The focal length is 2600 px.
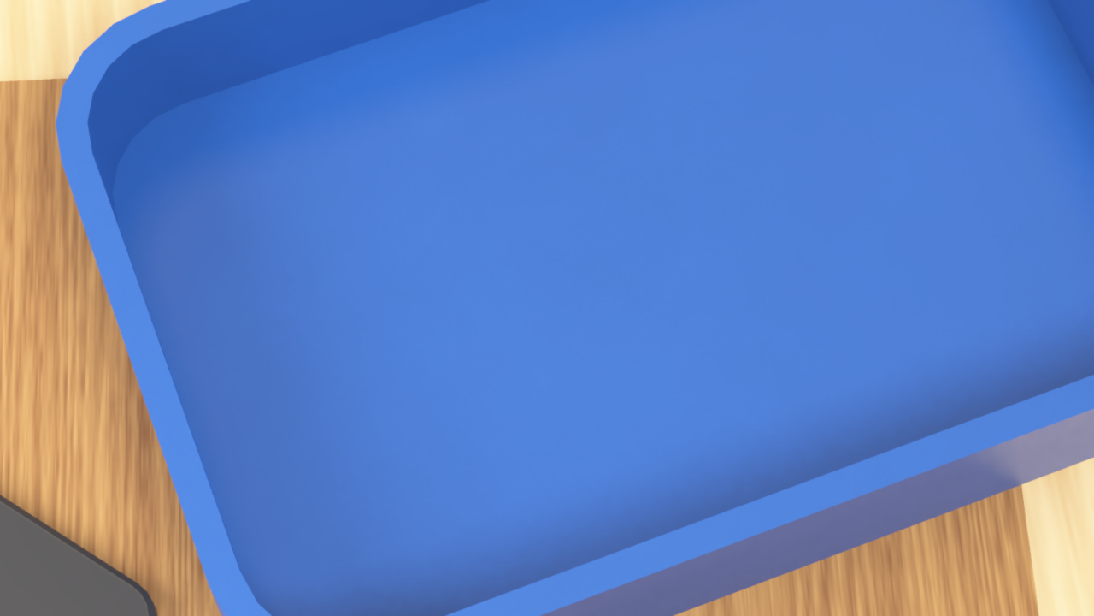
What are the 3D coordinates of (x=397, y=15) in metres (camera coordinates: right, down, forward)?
(-0.039, -0.075, 0.672)

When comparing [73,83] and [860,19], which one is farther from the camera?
[860,19]

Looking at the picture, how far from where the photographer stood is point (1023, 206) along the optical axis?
659mm

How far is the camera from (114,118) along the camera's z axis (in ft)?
2.13

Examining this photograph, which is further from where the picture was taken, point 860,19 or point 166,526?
point 860,19

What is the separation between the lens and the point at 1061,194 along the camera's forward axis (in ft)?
2.17

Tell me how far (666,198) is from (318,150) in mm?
90

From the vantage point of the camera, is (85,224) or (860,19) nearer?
(85,224)

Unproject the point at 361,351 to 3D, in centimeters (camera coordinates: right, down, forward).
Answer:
(-4.6, 1.1, 64.4)

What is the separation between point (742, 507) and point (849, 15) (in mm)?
157

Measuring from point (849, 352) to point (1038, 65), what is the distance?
0.10 metres

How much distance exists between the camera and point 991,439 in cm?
59.3

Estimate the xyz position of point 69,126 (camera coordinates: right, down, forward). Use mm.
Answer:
(-115, -44, 625)

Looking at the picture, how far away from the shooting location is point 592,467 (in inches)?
24.88

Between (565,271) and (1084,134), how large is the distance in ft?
0.45

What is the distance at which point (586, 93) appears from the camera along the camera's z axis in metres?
0.67

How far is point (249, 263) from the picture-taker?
0.65 meters

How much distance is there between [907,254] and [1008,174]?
35 mm

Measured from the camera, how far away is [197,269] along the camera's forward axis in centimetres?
65.3

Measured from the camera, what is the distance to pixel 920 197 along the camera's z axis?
2.166ft
